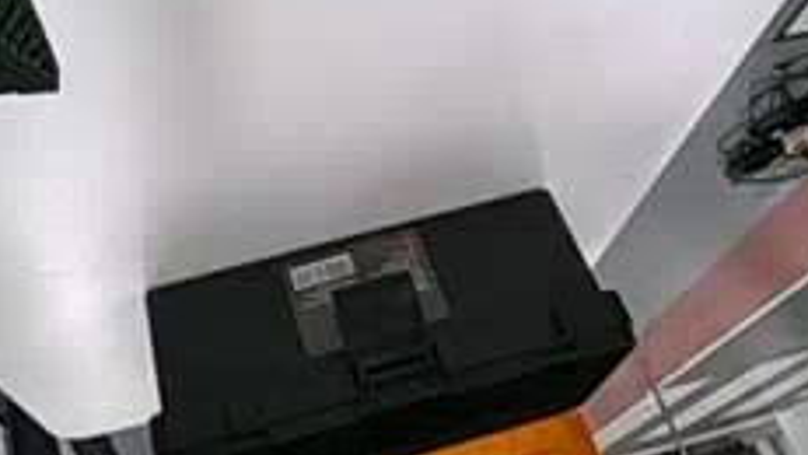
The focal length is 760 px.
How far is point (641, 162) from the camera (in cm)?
62.0
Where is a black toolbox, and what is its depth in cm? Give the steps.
Pixel: (383, 344)
Endpoints: (162, 405), (602, 290)
Apparent size = √((602 - 162)² + (405 - 290)²) = 455 px
Physical size ≈ 32.8 cm
Depth = focal length · physical size / apparent size = 760 · 32.8 / 455 = 54.8 cm
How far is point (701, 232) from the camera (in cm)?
289.5
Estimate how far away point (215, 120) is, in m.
0.432
